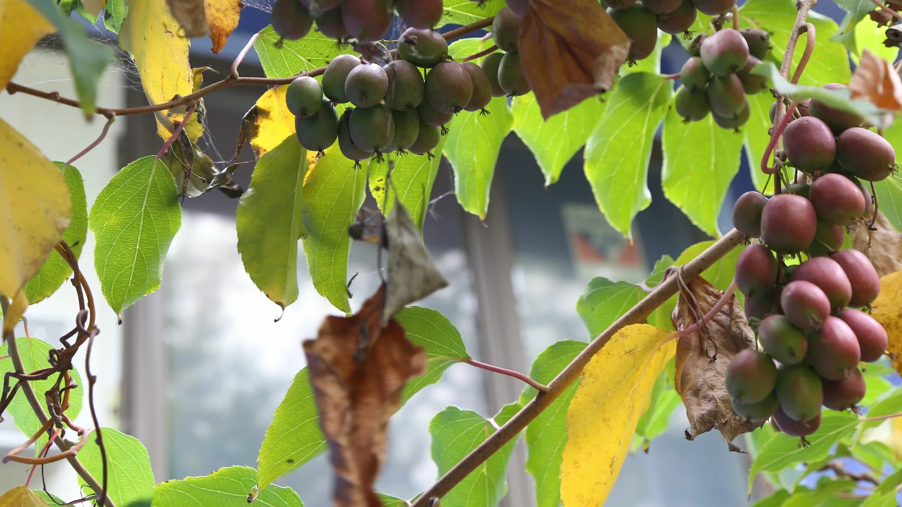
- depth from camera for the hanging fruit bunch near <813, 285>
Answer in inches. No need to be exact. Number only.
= 21
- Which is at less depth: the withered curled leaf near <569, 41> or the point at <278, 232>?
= withered curled leaf near <569, 41>
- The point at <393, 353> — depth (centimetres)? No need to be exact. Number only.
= 43
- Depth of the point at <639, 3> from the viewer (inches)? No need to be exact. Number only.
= 21
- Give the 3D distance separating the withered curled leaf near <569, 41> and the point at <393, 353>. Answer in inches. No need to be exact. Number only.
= 6
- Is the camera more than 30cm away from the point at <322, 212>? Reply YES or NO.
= YES.
